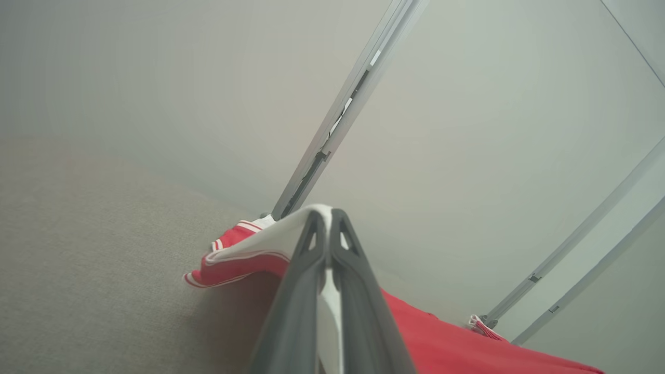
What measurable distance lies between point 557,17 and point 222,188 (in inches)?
41.14

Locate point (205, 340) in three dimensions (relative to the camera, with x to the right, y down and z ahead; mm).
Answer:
(-122, 136, 241)

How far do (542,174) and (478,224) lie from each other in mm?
260

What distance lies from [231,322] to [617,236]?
1.216 m

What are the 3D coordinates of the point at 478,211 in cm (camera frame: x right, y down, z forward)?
(50.4, 4.3, 88.1)

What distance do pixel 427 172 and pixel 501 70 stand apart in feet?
1.127

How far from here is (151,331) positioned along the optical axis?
0.224 meters

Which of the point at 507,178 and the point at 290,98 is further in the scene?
the point at 507,178

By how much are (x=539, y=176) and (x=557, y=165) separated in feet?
0.196

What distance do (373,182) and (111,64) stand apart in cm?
75.4

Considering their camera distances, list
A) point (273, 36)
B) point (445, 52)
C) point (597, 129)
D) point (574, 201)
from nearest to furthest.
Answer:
1. point (273, 36)
2. point (445, 52)
3. point (597, 129)
4. point (574, 201)

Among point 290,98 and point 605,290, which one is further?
point 605,290

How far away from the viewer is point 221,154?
0.711 meters

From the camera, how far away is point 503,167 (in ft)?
2.694

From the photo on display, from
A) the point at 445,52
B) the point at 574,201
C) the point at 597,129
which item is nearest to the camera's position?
the point at 445,52

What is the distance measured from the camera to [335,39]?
0.623 metres

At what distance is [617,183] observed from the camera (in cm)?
84.6

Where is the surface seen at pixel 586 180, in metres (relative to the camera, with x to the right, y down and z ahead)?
(0.853, -0.063, 0.825)

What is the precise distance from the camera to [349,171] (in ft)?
2.574

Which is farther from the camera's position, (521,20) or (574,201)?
(574,201)

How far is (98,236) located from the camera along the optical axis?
27.6 cm

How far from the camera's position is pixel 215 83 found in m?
0.636

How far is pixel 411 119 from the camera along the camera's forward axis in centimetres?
73.6
